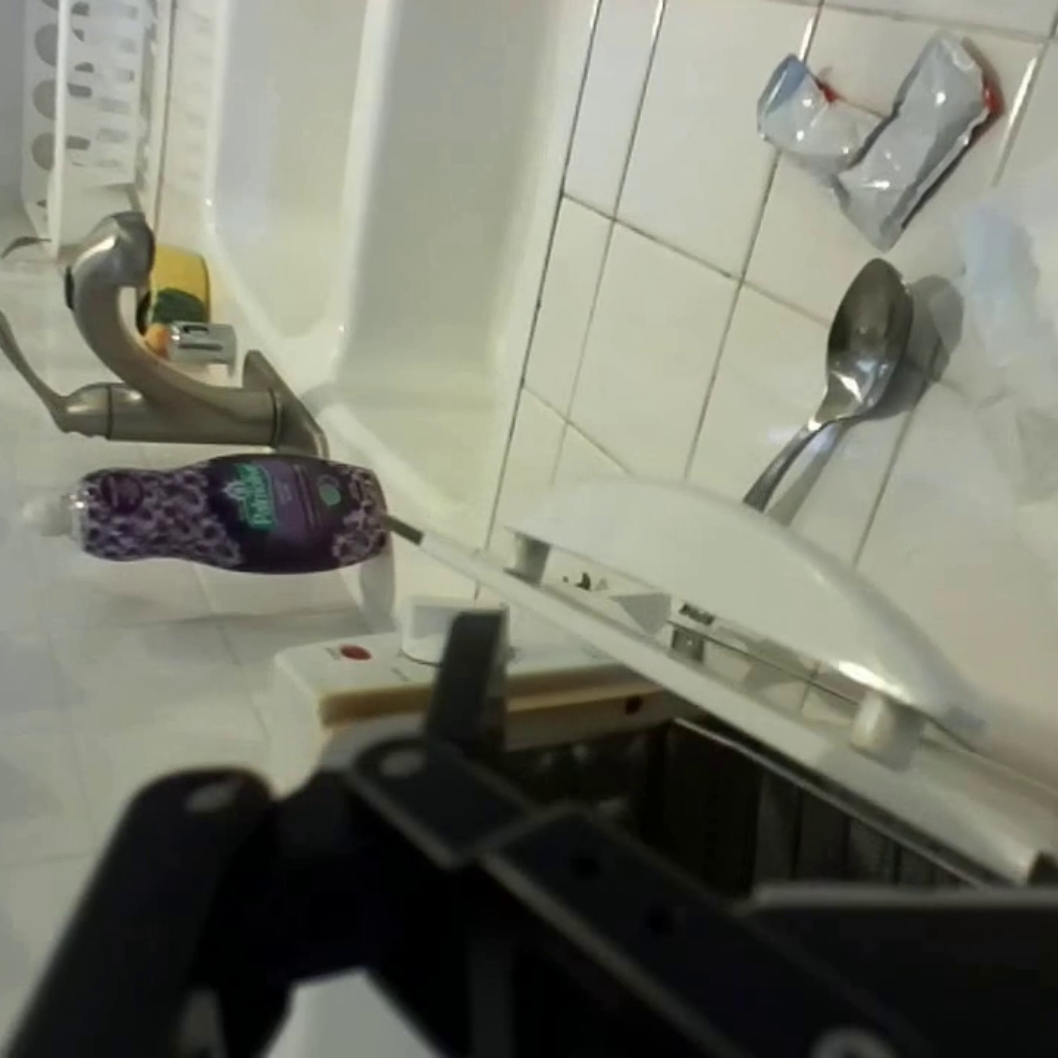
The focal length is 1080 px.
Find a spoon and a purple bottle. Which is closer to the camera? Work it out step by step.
Spoon: at (869, 328), depth ≈ 38.8 cm
Purple bottle: at (243, 512), depth ≈ 76.8 cm
Comparison: 38.8 < 76.8
Closer: spoon
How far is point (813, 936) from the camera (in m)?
0.09
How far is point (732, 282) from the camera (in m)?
0.48
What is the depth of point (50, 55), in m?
1.55
